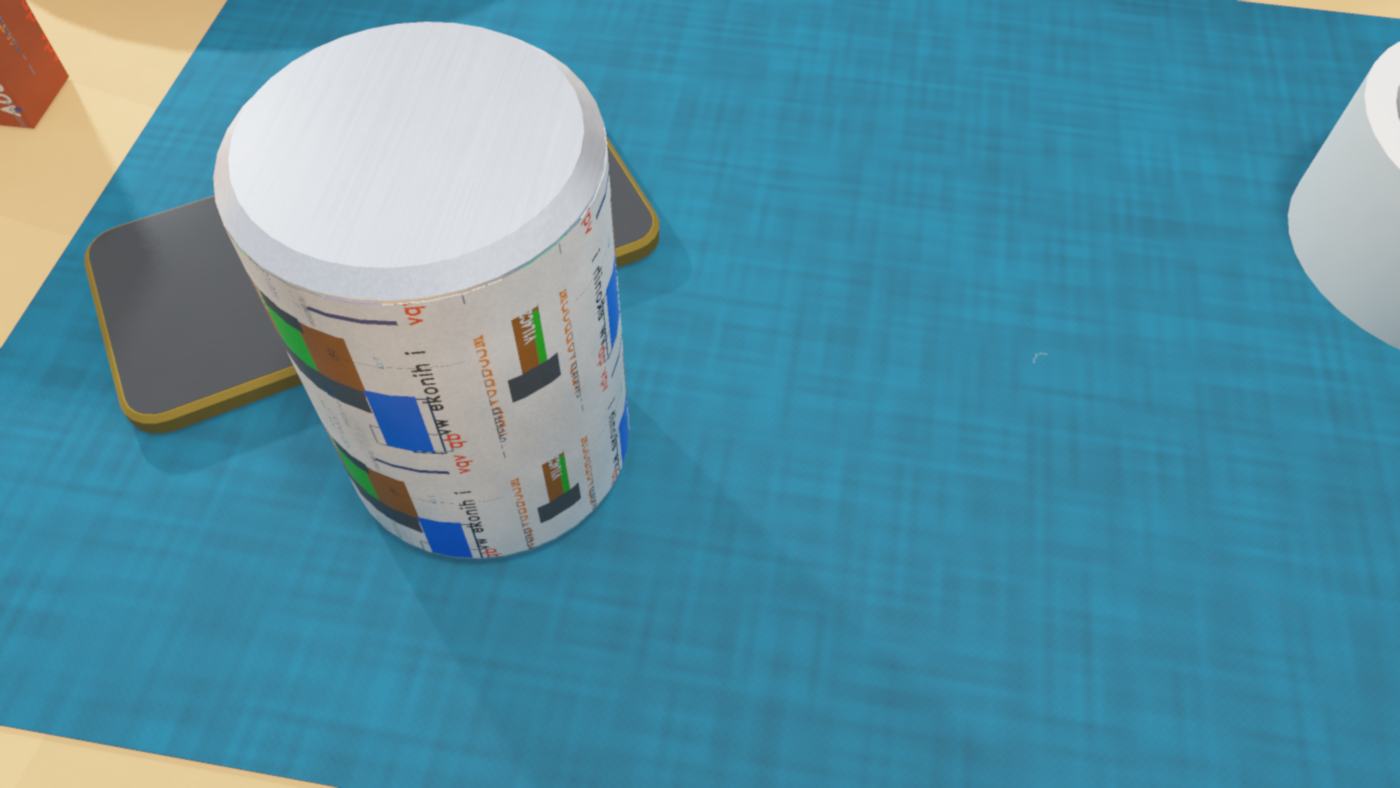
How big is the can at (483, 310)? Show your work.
Actual size ≈ 12.3 cm
Endpoints: (346, 36), (586, 516)
Size in pixels = √((586 − 346)² + (516 − 36)²) = 537 px
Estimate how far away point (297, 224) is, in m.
0.198
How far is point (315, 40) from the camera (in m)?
0.394
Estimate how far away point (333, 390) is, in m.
0.225
